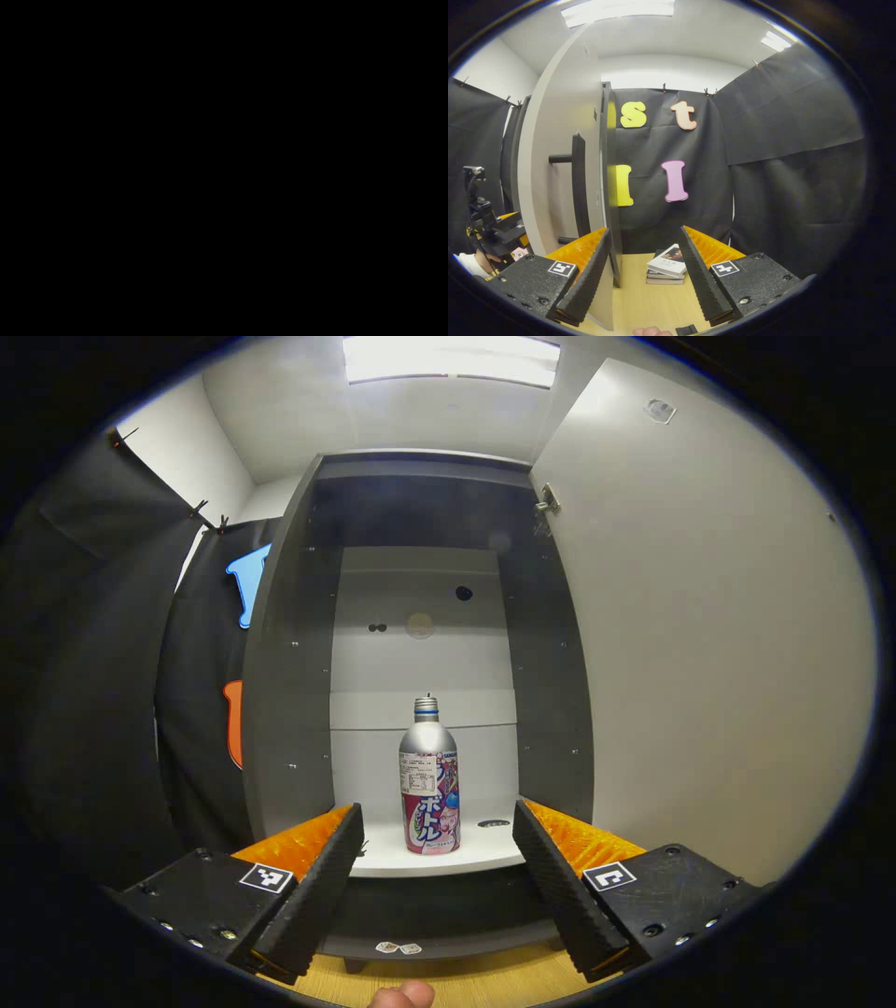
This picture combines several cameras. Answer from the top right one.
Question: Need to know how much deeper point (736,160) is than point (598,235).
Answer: 83 centimeters

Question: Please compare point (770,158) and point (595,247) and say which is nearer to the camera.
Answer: point (595,247)

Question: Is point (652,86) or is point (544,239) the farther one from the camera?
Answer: point (652,86)

